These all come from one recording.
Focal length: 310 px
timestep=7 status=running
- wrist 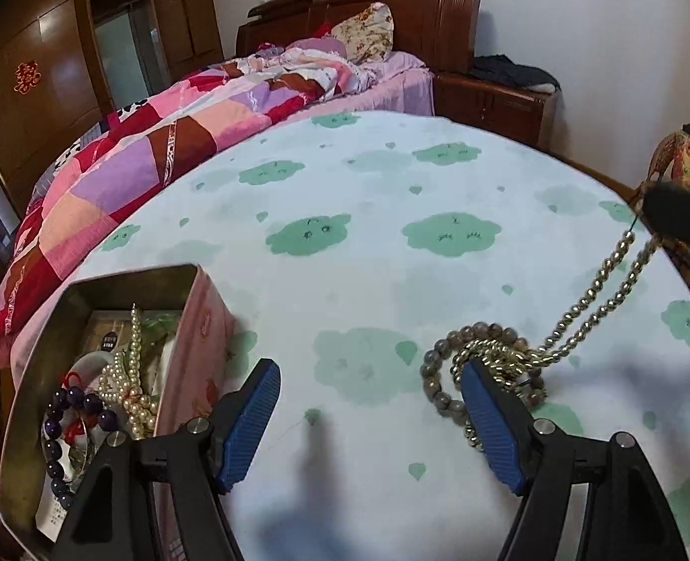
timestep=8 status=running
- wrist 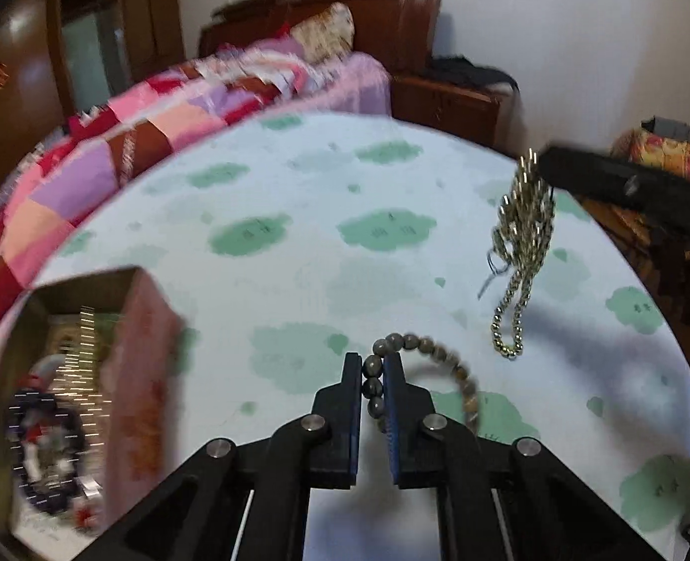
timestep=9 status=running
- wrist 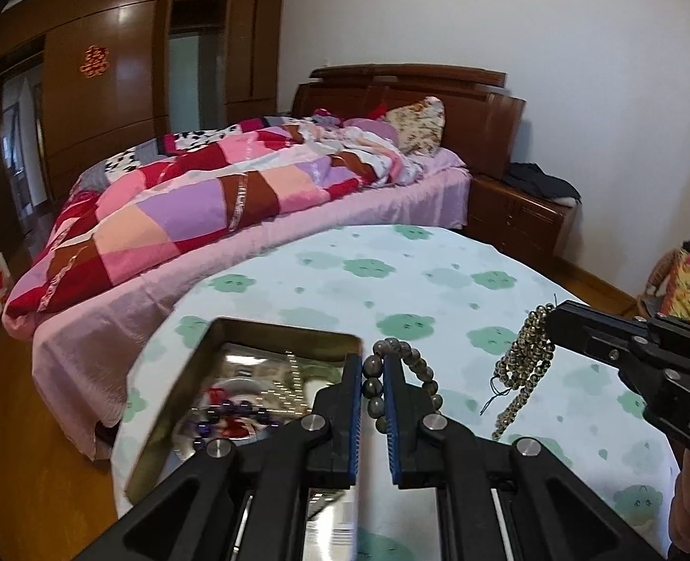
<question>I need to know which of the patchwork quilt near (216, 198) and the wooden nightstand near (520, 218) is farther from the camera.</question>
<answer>The wooden nightstand</answer>
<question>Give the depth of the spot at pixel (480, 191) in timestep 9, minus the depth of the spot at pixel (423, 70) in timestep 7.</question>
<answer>25.0 cm</answer>
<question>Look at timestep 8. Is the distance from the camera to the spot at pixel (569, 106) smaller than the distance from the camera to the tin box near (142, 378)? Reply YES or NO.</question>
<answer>NO</answer>
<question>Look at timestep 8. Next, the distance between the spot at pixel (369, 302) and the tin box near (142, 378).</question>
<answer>13.8 cm</answer>
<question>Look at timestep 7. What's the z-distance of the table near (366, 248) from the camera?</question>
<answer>21.2 cm</answer>
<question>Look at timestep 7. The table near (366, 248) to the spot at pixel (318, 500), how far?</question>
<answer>15.9 cm</answer>
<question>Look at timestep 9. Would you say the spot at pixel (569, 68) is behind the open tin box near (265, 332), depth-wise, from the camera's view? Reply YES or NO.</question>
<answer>YES</answer>
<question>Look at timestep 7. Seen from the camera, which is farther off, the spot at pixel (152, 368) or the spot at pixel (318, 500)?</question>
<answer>The spot at pixel (152, 368)</answer>
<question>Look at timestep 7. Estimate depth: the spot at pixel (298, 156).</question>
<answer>31.9 cm</answer>
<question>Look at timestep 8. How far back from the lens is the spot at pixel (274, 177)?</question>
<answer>28.4 cm</answer>
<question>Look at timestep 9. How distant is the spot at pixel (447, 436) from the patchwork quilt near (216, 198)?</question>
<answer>88.9 cm</answer>
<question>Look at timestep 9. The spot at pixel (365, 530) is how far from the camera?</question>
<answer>16.3 cm</answer>
